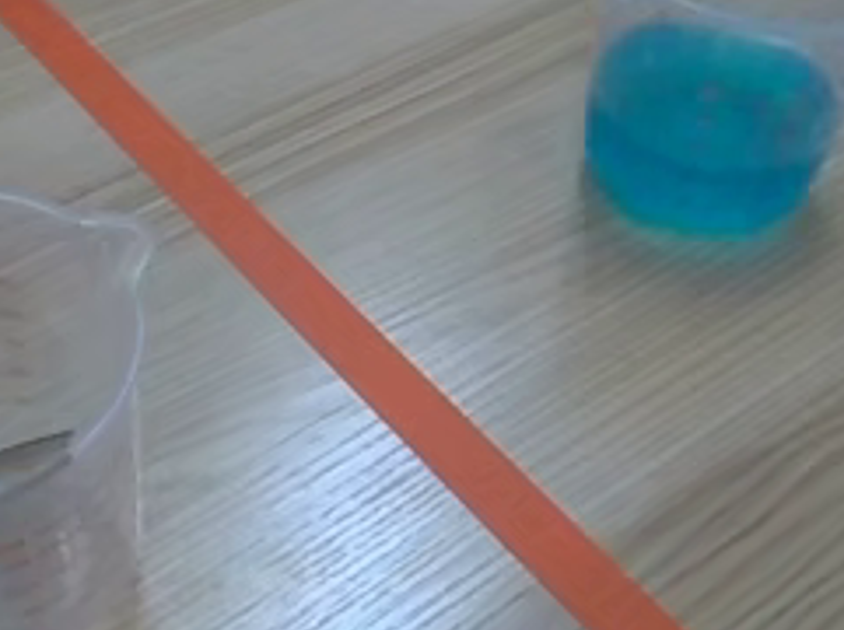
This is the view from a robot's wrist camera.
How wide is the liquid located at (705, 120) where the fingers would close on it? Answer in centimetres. 7.4cm
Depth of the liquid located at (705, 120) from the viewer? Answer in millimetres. 399mm
